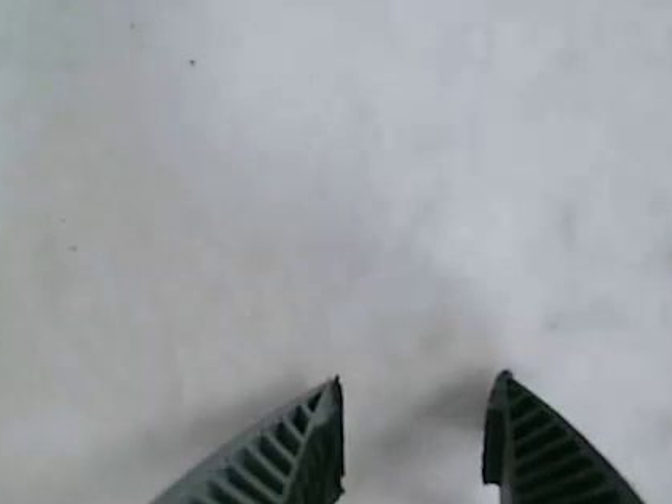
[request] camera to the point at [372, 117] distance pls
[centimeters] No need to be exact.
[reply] 13 cm
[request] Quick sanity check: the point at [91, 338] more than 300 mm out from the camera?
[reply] No
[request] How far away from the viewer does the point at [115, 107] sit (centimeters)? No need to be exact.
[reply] 14 cm
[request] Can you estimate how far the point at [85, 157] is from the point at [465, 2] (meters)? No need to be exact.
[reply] 0.07 m
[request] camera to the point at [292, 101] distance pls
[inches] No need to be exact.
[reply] 5 in
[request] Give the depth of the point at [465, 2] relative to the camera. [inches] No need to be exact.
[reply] 5 in
